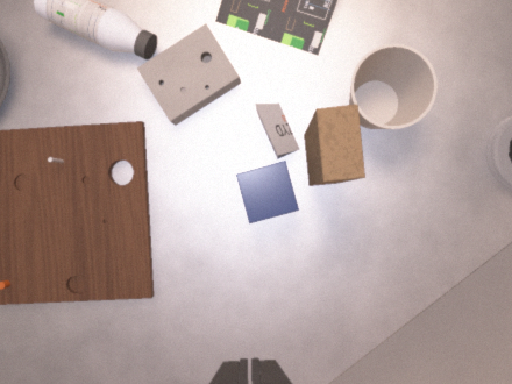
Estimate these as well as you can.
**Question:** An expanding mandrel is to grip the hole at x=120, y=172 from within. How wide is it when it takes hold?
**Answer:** 0.030 m

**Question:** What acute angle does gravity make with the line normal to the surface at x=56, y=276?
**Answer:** 0°

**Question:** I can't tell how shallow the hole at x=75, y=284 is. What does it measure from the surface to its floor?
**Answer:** 0.006 m

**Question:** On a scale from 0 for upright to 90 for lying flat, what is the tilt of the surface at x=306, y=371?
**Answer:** 90°

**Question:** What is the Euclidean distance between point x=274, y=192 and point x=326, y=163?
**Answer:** 0.100 m

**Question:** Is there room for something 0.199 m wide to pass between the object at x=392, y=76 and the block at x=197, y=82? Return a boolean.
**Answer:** False

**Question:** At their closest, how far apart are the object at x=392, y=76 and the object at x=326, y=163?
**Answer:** 0.016 m

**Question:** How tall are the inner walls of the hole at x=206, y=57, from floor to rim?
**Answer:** 0.013 m

